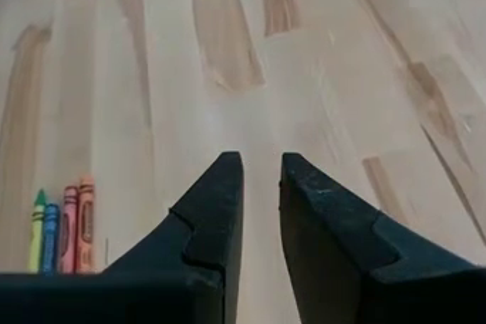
Where should a robot be, left or right of the green-yellow crayon, to pull it away from the side edge of the picture it's nearest?
right
Which edge of the green-yellow crayon, left or right as the camera sees it, should a person grab to hold it at the end nearest the gripper?
right
